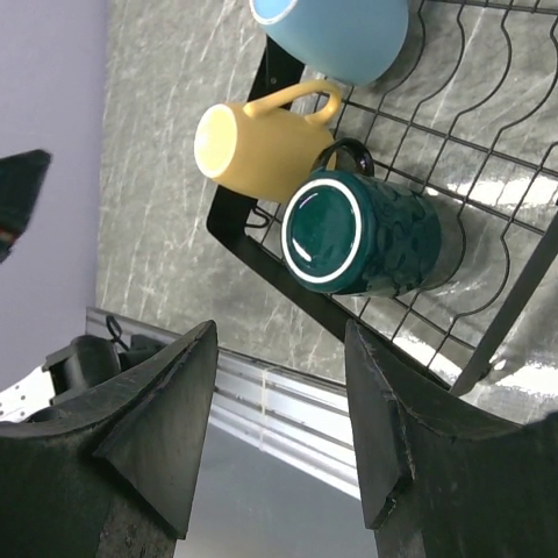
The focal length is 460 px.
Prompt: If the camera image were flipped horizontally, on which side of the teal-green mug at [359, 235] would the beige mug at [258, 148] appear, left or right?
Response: right

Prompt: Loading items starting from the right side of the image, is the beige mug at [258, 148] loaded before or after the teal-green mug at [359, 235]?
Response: after

